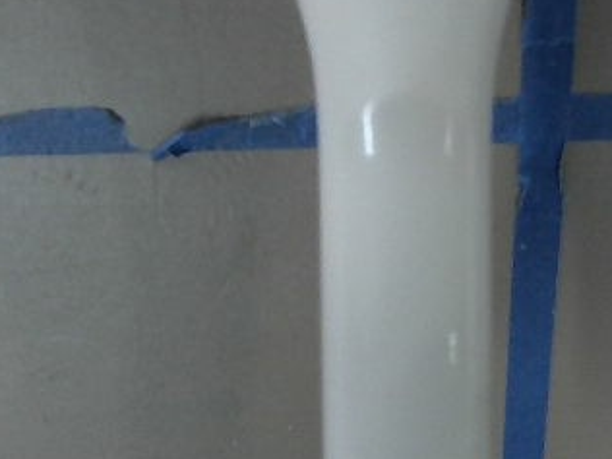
From the viewpoint of this photo, the spot at pixel (84, 219) is 19.4 cm away.
The spot at pixel (465, 55) has a depth from the camera of 11.5 cm.
The spot at pixel (568, 179) sits 18.0 cm from the camera.
The spot at pixel (59, 425) sits 22.0 cm from the camera.
The picture puts the spot at pixel (330, 144) at a depth of 12.3 cm.
Taking depth into account, the spot at pixel (423, 334) and the spot at pixel (330, 144) are 2.9 cm apart.
